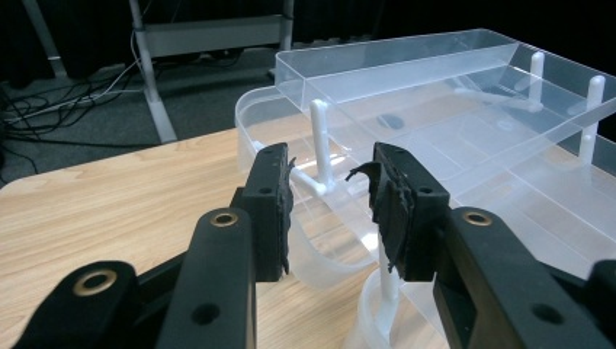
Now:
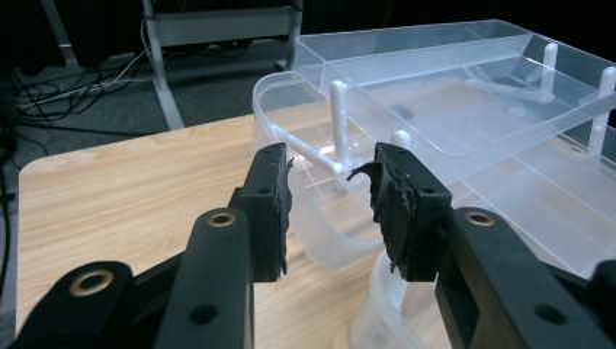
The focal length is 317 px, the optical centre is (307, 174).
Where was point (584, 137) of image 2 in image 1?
[574, 146]
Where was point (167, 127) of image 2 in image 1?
[159, 138]
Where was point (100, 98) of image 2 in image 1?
[91, 110]
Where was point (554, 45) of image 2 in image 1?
[540, 54]
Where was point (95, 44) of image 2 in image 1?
[84, 56]
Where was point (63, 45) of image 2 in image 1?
[52, 58]
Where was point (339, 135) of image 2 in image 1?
[321, 155]
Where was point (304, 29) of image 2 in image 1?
[295, 38]
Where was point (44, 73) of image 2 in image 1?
[32, 86]
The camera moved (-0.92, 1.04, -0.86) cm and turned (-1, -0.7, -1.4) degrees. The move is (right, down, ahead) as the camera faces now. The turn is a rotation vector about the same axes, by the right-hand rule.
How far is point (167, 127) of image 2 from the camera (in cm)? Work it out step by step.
Match in image 1: (159, 138)
Lens distortion: small
Without the rotation = (159, 138) rotated by (1, 0.7, 1.4) degrees = (164, 129)
Shift in x = 164 − 167 = -3 px, too small to triangulate
Depth ≈ 145.4 cm
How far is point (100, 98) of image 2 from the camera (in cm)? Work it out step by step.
Match in image 1: (91, 110)
Lens distortion: small
Without the rotation = (91, 110) rotated by (1, 0.7, 1.4) degrees = (97, 100)
Shift in x = 97 − 100 = -3 px, too small to triangulate
Depth ≈ 154.3 cm
